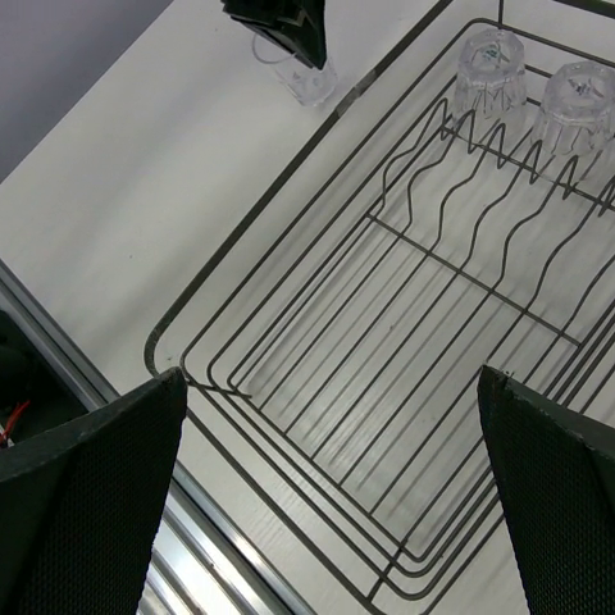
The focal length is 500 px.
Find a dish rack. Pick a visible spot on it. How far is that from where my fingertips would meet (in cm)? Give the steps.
Where the fingertips would meet: at (329, 378), depth ≈ 14.9 cm
Dish rack: at (424, 255), depth ≈ 43.5 cm
Forward = object depth - fingertip depth = 43.5 - 14.9 = 28.6 cm
Right of the fingertips ≈ 7.9 cm
Down from the fingertips ≈ -6.7 cm
Straight-line distance = √(forward² + right² + down²) = √(28.6² + 7.9² + (-6.7)²) = 30.4 cm
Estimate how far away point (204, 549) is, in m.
0.403
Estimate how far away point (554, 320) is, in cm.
38.8
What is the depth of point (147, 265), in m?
0.524
